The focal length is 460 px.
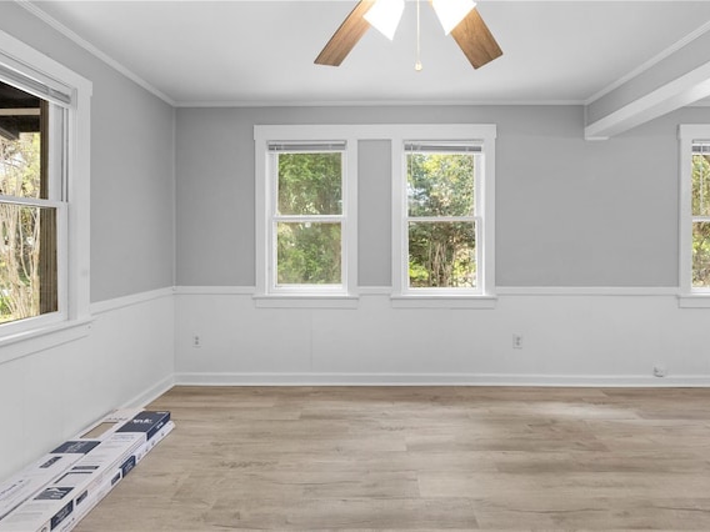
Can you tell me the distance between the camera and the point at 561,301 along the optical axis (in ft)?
13.5

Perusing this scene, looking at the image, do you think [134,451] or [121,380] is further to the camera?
[121,380]

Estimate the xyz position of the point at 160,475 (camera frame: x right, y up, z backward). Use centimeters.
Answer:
(-107, -115, -258)

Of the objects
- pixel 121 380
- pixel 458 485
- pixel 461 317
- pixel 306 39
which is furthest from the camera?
pixel 461 317

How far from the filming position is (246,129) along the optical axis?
4.22 m

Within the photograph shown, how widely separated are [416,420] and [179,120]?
10.8ft

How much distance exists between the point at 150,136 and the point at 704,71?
393 cm

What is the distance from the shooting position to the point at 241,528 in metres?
2.09

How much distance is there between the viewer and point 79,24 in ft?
9.14

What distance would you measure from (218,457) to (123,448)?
53 cm

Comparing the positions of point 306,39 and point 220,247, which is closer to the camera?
point 306,39

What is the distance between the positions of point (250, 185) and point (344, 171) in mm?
858

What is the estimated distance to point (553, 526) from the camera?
204 cm

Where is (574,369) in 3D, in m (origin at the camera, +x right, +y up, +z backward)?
(1.98, -0.93, -4.11)

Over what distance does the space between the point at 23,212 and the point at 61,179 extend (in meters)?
0.37

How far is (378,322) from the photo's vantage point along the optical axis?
165 inches

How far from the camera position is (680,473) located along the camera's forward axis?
2.49 m

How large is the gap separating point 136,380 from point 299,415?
4.36ft

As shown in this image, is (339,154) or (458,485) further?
(339,154)

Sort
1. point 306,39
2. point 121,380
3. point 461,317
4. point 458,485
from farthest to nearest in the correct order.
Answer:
point 461,317 > point 121,380 > point 306,39 > point 458,485

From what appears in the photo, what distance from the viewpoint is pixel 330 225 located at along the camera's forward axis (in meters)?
4.28

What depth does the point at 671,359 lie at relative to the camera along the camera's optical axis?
4.04m

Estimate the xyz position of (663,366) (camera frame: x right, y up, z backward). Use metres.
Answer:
(2.75, -0.90, -4.03)
